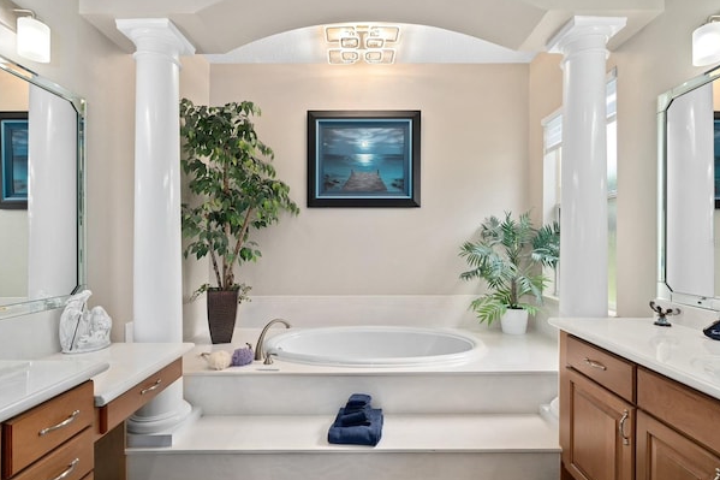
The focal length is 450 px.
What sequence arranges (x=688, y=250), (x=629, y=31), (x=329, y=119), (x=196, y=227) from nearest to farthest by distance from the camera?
(x=688, y=250), (x=629, y=31), (x=196, y=227), (x=329, y=119)

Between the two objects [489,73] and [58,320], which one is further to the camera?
[489,73]

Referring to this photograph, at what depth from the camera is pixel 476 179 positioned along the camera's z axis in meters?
3.98

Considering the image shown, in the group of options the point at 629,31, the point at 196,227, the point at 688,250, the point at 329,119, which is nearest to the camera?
the point at 688,250

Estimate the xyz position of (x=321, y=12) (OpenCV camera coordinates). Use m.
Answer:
(-0.20, -1.19, 2.38)

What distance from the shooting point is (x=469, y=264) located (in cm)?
388

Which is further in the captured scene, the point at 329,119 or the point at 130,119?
the point at 329,119

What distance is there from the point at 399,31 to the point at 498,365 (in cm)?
242

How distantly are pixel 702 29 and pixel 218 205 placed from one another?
9.73ft

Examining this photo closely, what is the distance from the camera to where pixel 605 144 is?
225 cm

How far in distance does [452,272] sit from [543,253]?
2.62ft

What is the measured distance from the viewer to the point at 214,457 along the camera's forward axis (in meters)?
2.18

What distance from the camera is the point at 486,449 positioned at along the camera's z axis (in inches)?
85.3

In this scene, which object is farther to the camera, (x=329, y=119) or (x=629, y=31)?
(x=329, y=119)

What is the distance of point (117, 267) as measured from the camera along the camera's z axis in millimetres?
2523

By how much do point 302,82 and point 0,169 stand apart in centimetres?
266

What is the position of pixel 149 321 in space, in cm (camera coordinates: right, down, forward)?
(-106, 41, 228)

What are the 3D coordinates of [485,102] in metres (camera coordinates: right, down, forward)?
(1.11, -1.21, 3.98)

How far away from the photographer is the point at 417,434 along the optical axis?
7.60 ft

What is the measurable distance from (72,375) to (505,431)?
2001mm

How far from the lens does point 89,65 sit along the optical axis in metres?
2.30

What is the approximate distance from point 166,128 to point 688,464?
248 cm

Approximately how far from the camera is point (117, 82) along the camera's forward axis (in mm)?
2526
